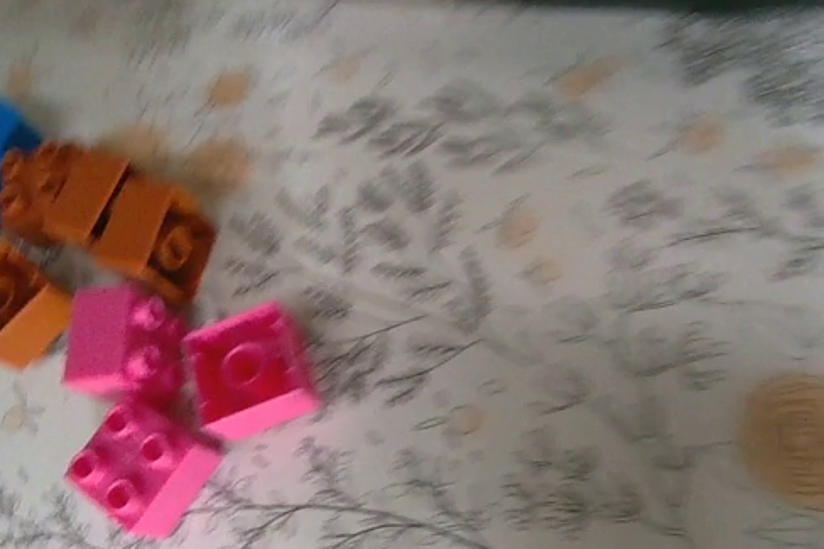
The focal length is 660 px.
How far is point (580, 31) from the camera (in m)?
0.244
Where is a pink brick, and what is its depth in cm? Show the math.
Pixel: (125, 337)
Edge pixels: (121, 395), (135, 286)
Size in pixels = sqrt((135 - 121)**2 + (395 - 286)**2) = 110 px
Real size ~ 3.4 cm
Depth = focal length * real size / size in pixels = 660 * 3.4 / 110 = 20.4 cm
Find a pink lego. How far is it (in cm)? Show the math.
Pixel: (254, 382)
Edge pixels: (228, 320), (269, 425)
Size in pixels = sqrt((269 - 228)**2 + (425 - 320)**2) = 113 px
Real size ~ 3.5 cm
Depth = focal length * real size / size in pixels = 660 * 3.5 / 113 = 20.4 cm
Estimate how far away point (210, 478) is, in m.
0.211
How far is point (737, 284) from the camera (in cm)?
20.1
